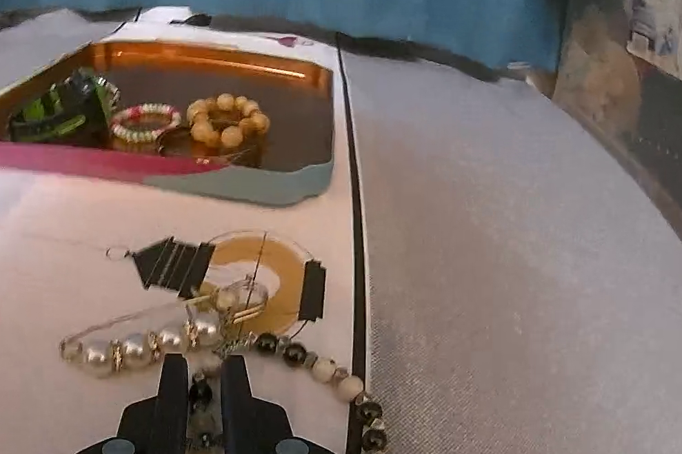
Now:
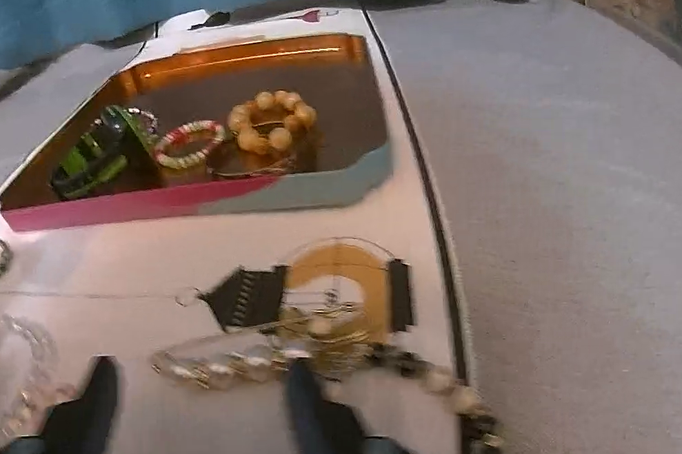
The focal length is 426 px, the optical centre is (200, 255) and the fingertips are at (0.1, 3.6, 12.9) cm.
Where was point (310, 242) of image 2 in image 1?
[239, 230]
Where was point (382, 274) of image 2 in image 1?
[301, 271]
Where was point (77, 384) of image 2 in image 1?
out of view
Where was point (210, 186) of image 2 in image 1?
[158, 161]
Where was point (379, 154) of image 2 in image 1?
[320, 170]
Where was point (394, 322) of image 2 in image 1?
[302, 313]
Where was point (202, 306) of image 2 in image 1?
[128, 263]
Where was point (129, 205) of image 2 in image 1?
[78, 161]
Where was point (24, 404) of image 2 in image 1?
out of view
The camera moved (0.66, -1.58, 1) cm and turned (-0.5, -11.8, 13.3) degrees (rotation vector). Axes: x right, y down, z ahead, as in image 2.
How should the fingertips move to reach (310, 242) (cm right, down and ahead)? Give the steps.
In image 1: (239, 230)
Lens distortion: small
Without the rotation = (239, 230) rotated by (0.5, 11.8, -13.3) degrees = (322, 206)
Parallax in y = 206 − 242 = -36 px
Pixels from centre = 206 − 255 = -49 px
Depth = (focal length × move down − pixels from centre × move ahead) / parallax = (426 × (-1.58) − (-49) × 1) / (-36) = (-673.08 − (-49)) / (-36) = -624.08 / (-36) = 17.3 cm
Right of the camera = (x − centre x) × depth / focal length = (310 − 200) × 17.3 / 426 = 4.5 cm
Down from the camera = (y − centre y) × depth / focal length = (242 − 255) × 17.3 / 426 = -0.5 cm
Offset = (right, down, depth) − fingertips = (4.5, -0.5, 17.3) − (0.1, 3.6, 12.9) = (4.4, -4.1, 4.4) cm
Between the fingers? no
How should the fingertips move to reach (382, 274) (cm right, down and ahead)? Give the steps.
In image 1: (301, 271)
Lens distortion: small
Without the rotation = (301, 271) rotated by (0.5, 11.8, -13.3) degrees = (400, 232)
Parallax in y = 232 − 274 = -42 px
Pixels from centre = 232 − 255 = -23 px
Depth = (focal length × move down − pixels from centre × move ahead) / parallax = (426 × (-1.58) − (-23) × 1) / (-42) = (-673.08 − (-23)) / (-42) = -650.08 / (-42) = 15.5 cm
Right of the camera ≈ 7.1 cm
Down from the camera ≈ 0.7 cm
Offset = (right, down, depth) − fingertips = (7.1, 0.7, 15.5) − (0.1, 3.6, 12.9) = (7.0, -2.9, 2.6) cm
Between the fingers? no
